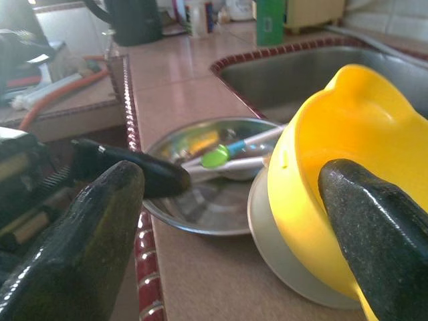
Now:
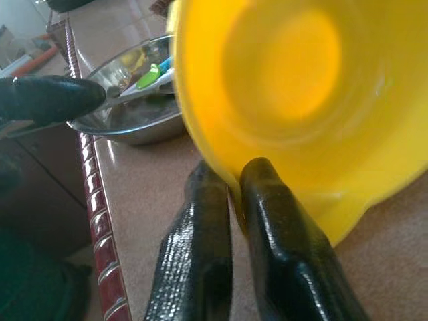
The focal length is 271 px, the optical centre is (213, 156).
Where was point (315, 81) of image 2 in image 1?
hidden
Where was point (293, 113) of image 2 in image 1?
hidden
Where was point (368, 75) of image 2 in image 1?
out of view
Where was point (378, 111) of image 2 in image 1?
out of view
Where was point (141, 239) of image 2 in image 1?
out of view
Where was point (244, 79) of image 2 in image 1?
hidden
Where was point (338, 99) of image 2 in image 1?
out of view
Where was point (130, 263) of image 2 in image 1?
out of view
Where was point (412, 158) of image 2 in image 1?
out of view
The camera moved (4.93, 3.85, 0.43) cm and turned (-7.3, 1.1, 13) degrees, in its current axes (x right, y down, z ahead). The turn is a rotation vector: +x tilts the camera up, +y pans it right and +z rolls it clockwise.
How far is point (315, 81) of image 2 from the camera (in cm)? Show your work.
Match in image 1: hidden, so can't triangulate
Estimated depth ≈ 12.8 cm
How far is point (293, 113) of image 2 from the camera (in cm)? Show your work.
Match in image 1: hidden, so can't triangulate
Estimated depth ≈ 13.0 cm
